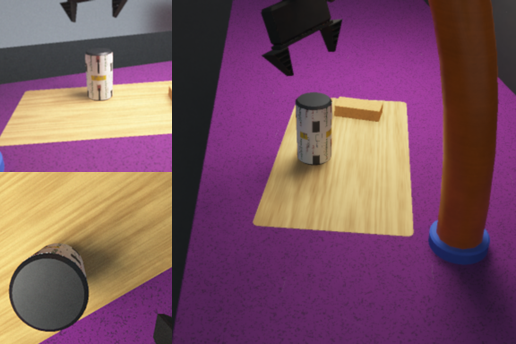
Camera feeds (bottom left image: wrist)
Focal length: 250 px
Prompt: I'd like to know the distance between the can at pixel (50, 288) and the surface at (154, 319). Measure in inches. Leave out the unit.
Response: 7.3

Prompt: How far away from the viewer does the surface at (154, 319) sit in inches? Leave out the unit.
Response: 13.0

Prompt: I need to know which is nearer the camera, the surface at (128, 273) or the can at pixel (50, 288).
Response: can at pixel (50, 288)

